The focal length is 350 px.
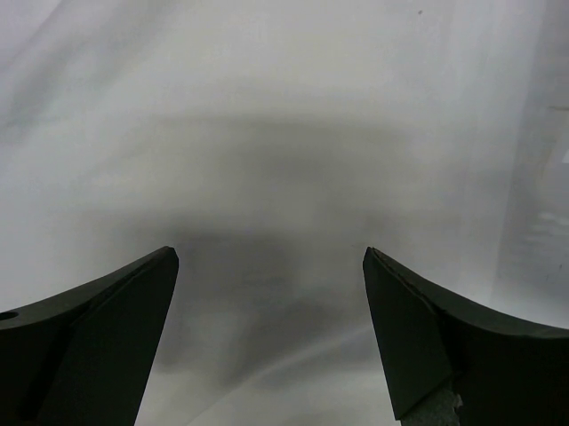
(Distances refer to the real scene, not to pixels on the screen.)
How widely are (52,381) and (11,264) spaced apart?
11.2cm

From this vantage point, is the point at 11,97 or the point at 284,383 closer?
the point at 11,97

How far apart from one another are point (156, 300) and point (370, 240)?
0.10 metres

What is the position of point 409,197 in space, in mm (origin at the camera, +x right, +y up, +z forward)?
(57, 10, 159)

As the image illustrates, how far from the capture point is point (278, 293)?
0.547 feet

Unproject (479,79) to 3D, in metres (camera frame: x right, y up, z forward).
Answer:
(0.084, 0.060, 0.148)

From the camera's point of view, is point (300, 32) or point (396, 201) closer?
point (300, 32)

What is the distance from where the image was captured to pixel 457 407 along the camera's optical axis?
0.239 feet

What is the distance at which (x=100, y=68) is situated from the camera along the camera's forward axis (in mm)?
137

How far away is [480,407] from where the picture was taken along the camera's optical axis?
0.218 feet

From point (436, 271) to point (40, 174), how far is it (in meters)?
0.18

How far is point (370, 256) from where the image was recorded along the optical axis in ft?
0.47

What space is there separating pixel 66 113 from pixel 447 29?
160mm

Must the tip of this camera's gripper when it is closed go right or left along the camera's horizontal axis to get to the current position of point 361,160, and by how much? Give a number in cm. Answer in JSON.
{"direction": "right", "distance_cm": 4.0}

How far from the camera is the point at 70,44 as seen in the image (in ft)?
0.44

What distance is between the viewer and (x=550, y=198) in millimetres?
164

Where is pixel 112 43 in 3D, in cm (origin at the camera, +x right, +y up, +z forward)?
(-6.7, 6.9, 13.5)

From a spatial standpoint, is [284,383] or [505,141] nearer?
[505,141]

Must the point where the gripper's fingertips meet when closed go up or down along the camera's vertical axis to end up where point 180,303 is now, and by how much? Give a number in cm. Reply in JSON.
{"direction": "down", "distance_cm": 2.4}

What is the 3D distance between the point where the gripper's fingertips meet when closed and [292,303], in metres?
0.03

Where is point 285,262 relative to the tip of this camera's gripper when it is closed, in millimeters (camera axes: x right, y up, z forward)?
(7, -4, 14)

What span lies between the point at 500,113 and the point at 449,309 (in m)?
0.11

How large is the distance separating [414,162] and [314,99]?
53 mm

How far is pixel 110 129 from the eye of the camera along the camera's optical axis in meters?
0.14

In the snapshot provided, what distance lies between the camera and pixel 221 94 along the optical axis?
14.2 centimetres
